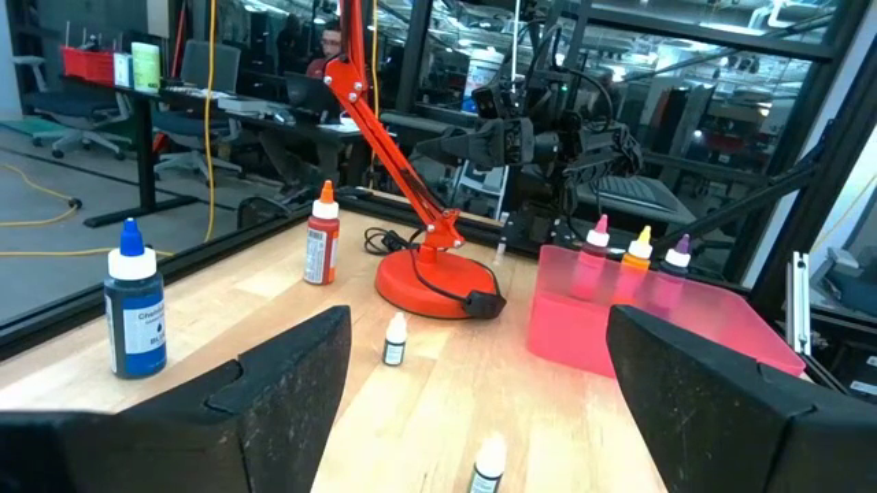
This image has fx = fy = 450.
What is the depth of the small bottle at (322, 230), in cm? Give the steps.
Real size ≈ 11.8 cm
Edges: (319, 284), (326, 181)
Apparent size = √((326 − 319)² + (284 − 181)²) = 103 px
Distance from the camera = focal length × real size / apparent size = 450 × 11.8 / 103 = 51.6 cm
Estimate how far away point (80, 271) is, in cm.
197.8
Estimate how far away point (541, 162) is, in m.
0.66
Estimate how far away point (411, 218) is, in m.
0.79
